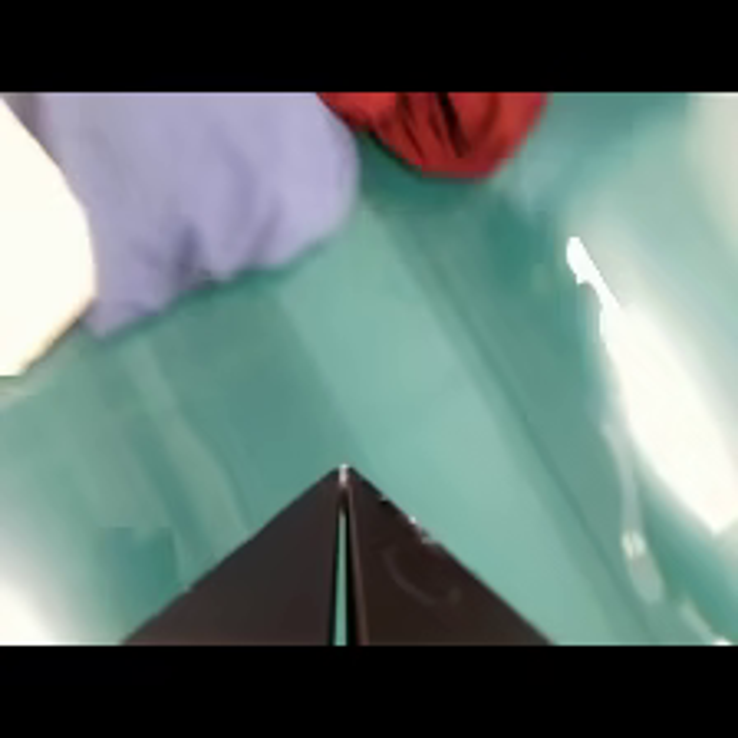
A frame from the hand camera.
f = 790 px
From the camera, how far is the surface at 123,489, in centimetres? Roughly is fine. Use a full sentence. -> From where the picture was taken, the surface at 123,489 is about 42 cm away.
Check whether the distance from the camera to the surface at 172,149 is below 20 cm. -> No.
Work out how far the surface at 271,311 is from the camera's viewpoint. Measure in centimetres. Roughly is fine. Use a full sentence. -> In camera coordinates, the surface at 271,311 has a depth of 46 cm.
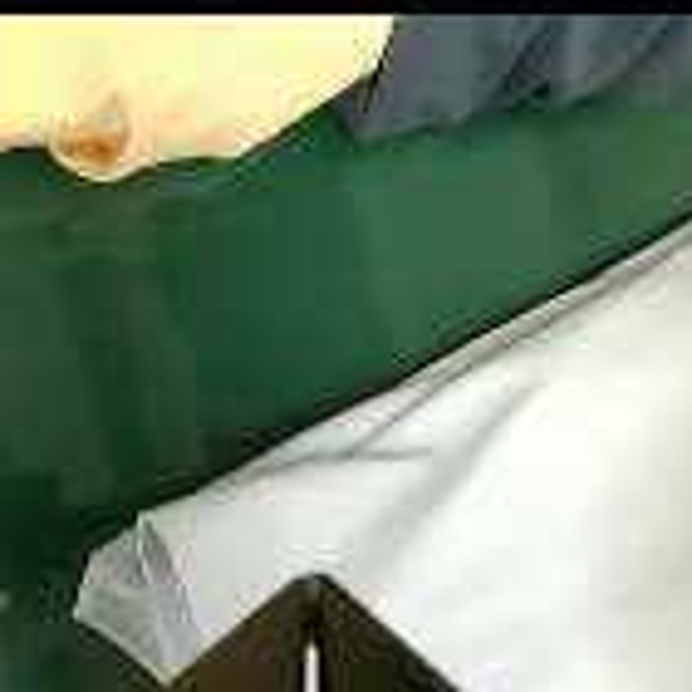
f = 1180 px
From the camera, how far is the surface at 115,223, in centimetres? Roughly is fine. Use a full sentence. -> From where the picture was taken, the surface at 115,223 is about 40 cm away.
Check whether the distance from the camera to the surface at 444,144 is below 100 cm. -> Yes.
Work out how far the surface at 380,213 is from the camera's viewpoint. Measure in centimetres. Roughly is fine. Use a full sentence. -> In camera coordinates, the surface at 380,213 has a depth of 43 cm.
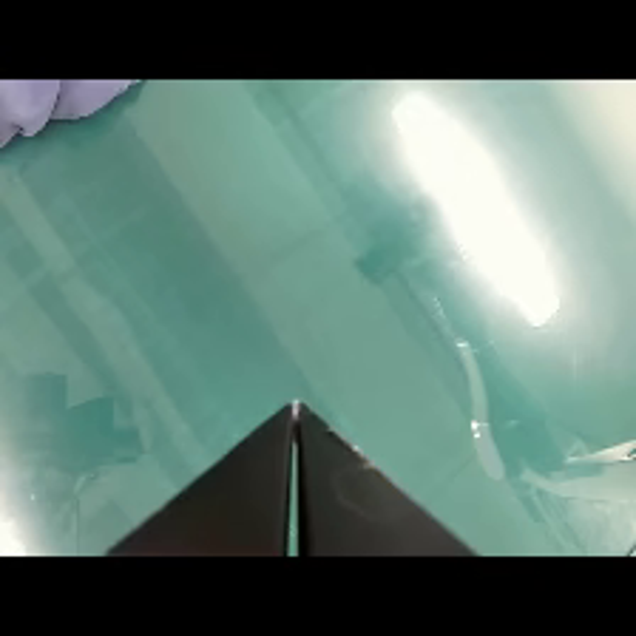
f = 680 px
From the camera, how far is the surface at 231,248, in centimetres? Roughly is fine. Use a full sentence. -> From where the picture was taken, the surface at 231,248 is about 43 cm away.
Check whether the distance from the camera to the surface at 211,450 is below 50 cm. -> Yes.
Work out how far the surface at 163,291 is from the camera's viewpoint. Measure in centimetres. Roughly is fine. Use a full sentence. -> In camera coordinates, the surface at 163,291 has a depth of 42 cm.
